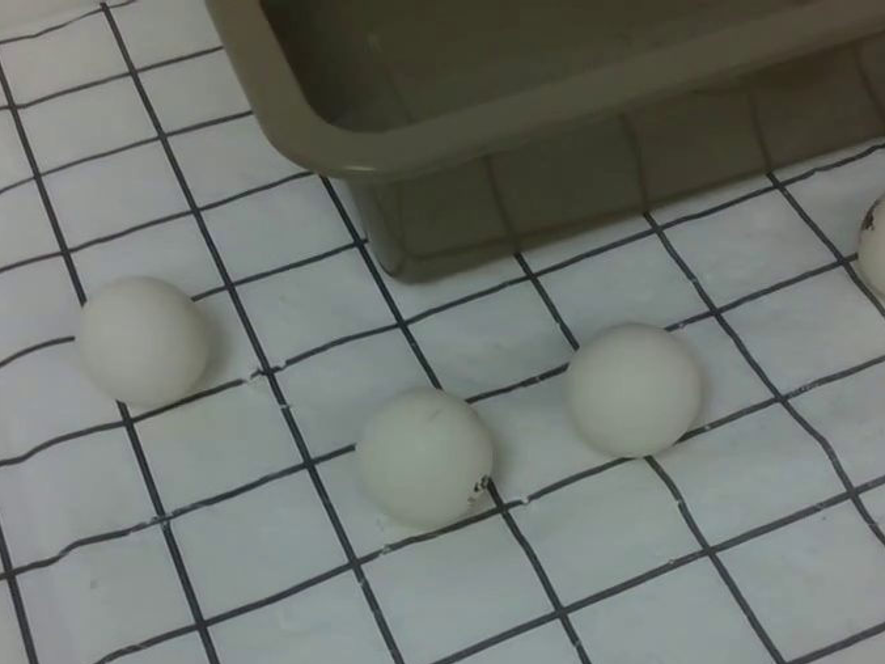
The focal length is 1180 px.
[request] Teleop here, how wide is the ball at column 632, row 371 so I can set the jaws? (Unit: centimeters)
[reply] About 4.0 cm.
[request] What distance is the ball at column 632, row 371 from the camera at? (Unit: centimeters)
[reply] About 34.3 cm.
